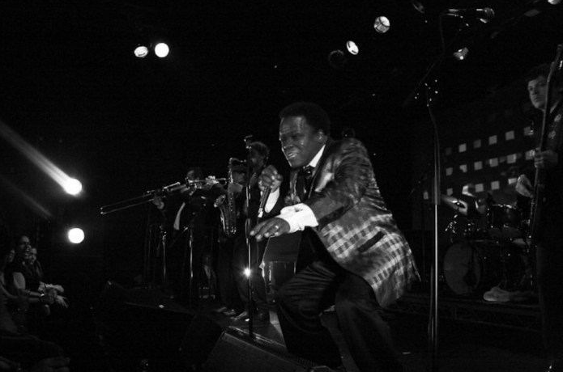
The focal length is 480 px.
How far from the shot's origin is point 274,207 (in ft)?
17.3

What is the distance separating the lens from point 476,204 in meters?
7.89

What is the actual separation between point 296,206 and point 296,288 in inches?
28.0

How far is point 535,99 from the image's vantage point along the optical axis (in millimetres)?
3385

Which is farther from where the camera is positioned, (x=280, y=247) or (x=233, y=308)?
(x=280, y=247)

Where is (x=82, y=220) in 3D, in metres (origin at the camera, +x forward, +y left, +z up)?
(11.76, 4.85, -0.84)

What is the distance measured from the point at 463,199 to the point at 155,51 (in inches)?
265

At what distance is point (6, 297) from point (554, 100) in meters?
5.39

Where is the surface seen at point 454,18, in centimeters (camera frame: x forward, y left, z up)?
(310, -111, 107)

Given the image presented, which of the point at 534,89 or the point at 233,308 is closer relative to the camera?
the point at 534,89

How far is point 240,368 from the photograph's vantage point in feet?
8.13

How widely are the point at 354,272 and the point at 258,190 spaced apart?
367cm

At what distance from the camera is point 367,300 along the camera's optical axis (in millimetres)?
2583

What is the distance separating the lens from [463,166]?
35.1ft

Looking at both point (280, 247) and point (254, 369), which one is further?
point (280, 247)

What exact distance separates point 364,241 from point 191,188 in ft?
18.1

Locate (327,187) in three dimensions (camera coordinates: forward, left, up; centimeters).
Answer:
(265, -25, -1)

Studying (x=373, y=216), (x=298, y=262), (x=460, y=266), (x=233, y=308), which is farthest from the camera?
(x=460, y=266)

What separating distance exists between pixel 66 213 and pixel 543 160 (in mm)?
11004

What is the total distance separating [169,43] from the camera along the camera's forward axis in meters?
9.43

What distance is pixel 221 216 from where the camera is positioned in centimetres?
636

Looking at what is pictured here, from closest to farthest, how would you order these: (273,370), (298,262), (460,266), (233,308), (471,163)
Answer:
1. (273,370)
2. (298,262)
3. (233,308)
4. (460,266)
5. (471,163)

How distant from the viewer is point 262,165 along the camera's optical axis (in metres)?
5.84
